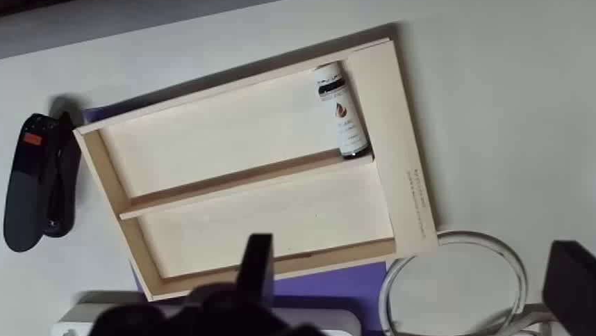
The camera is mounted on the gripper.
distance from camera to the point at column 292, row 106? In meters, please.
0.447

If I'm looking through this camera, how far away is the point at column 230, row 192? In meters, please.
0.472

Tell me if the point at column 436, row 3 is nearer to the camera than 0.2 meters.
no

